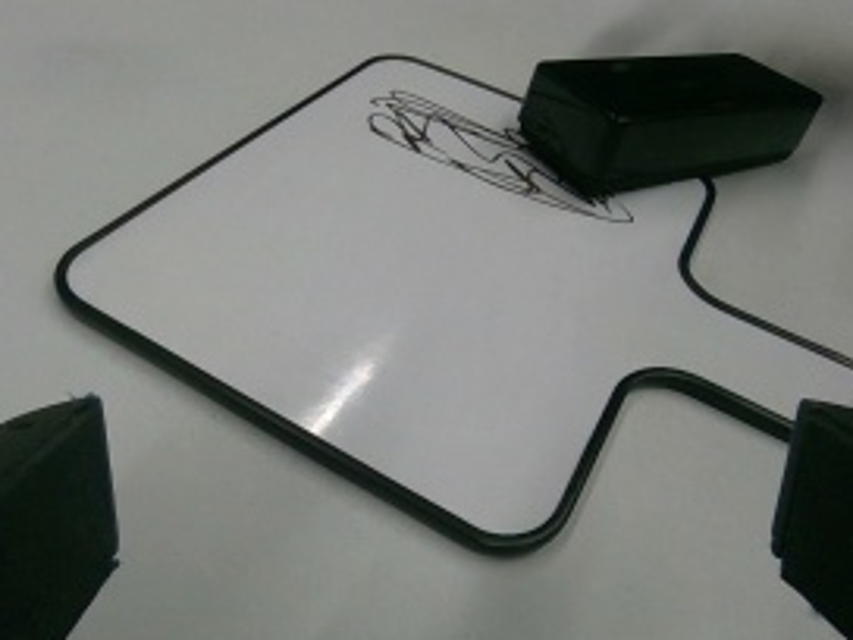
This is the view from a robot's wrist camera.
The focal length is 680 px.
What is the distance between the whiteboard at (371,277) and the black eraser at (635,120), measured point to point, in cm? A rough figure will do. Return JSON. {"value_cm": 11}
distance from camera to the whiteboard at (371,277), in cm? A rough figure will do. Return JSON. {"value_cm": 22}
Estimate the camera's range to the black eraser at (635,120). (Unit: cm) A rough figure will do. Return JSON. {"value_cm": 24}
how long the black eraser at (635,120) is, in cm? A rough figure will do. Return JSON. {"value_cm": 12}
